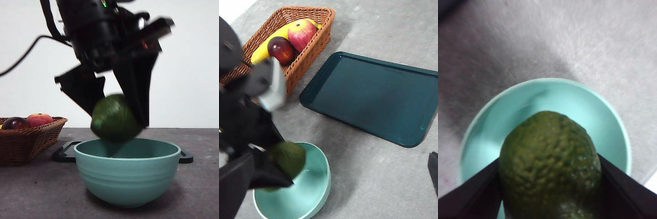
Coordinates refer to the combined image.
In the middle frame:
Operator: Give the sideways, vertical and forward/back distances from the fingertips to the bowl at pixel <310, 198>. In centimetres, please. Count left and down and forward as positive.
Robot: 4.8, 20.0, 18.8
Operator: Horizontal alignment with the dark green tray at pixel <376, 96> requires moving which way, left or right?
Robot: right
Operator: How far laterally do the gripper fingers have to travel to be aligned with the avocado at pixel <287, 157> (centimetres)? Positive means left.
Robot: 6.6
Operator: how far ahead of the gripper tips is the dark green tray at pixel <376, 96> along its axis
In centimetres, please.
Robot: 32.8
Operator: Give me the depth of the avocado at pixel <287, 157>. In centimetres, please.
Robot: 29.4
